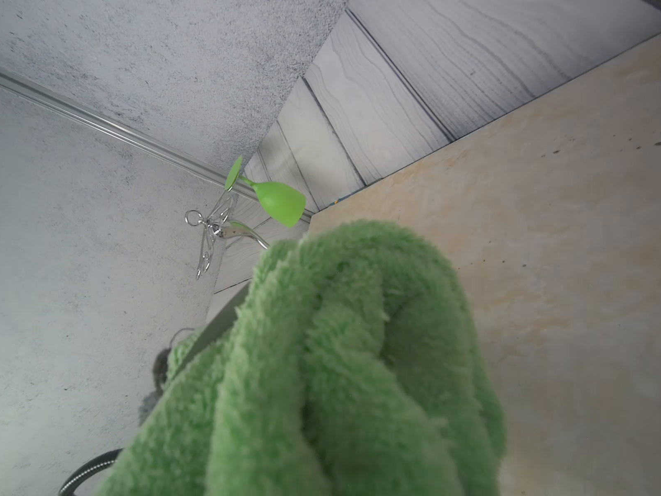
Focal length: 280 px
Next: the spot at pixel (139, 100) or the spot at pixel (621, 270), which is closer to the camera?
The spot at pixel (621, 270)
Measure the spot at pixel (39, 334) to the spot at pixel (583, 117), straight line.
96.3 cm
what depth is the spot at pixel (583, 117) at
33.3 cm
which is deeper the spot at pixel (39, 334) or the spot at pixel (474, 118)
The spot at pixel (39, 334)
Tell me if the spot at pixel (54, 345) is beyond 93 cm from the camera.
No
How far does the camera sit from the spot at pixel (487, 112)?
43.6 cm
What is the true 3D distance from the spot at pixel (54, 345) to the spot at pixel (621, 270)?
91.4 cm
